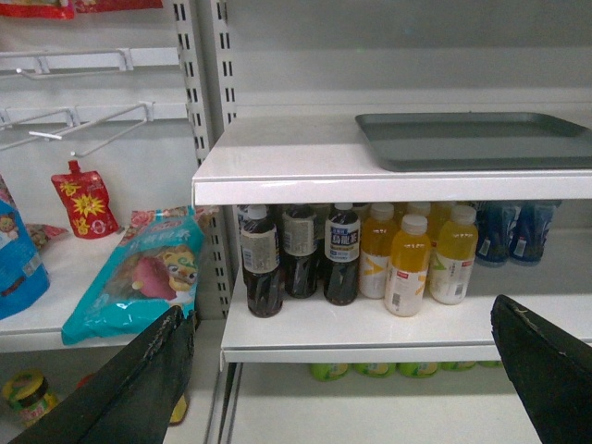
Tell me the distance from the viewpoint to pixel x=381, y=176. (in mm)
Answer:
473
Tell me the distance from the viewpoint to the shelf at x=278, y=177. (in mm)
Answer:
479
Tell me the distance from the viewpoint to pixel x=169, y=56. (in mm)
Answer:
705
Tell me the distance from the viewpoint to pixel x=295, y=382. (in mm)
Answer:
864
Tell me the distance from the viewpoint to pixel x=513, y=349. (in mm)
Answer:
91
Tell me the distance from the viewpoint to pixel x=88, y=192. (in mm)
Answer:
795
